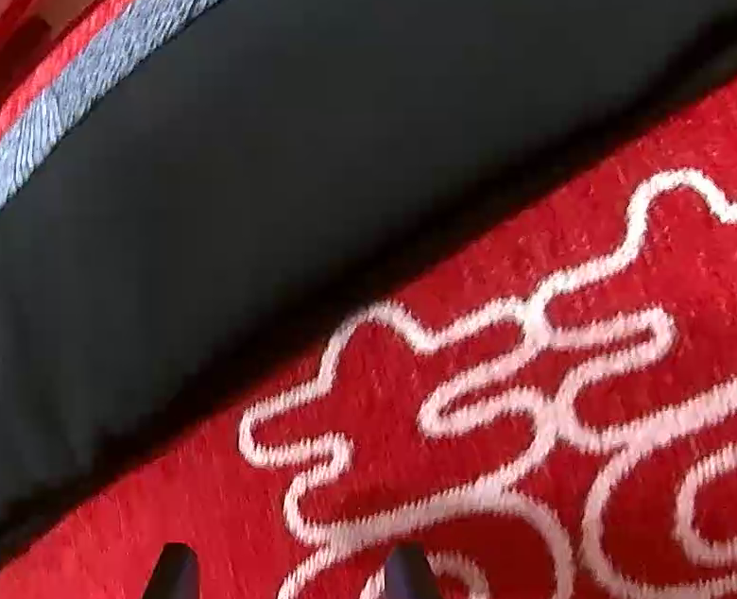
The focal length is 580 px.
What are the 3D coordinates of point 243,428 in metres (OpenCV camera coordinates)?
(-0.036, 0.037, 0.163)

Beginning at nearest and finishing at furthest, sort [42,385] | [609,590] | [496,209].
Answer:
[609,590]
[496,209]
[42,385]

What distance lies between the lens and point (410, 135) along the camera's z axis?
6.17 inches

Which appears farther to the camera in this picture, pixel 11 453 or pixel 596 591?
pixel 11 453

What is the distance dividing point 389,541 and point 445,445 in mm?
29

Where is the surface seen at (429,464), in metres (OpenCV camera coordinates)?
(0.016, 0.041, 0.141)

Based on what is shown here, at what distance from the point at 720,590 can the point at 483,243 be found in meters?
0.105

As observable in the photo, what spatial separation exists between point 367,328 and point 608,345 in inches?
2.48

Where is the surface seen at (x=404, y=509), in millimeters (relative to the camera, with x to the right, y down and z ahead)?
(10, 53, 140)

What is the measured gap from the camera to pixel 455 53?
0.511ft

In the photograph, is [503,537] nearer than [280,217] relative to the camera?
Yes

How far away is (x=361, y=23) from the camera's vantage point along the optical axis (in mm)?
168

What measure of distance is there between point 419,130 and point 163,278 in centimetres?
9.0

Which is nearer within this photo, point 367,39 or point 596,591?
point 596,591

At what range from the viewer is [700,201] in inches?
5.09

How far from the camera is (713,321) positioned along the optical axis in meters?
0.122

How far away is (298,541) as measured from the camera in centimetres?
14.9

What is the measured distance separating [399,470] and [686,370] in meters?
0.077

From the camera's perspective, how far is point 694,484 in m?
0.116

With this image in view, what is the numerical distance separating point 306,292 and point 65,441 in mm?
108

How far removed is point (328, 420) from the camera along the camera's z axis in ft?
0.504

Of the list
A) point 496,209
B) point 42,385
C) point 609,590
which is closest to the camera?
point 609,590

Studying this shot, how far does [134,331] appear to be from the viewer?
17.8cm
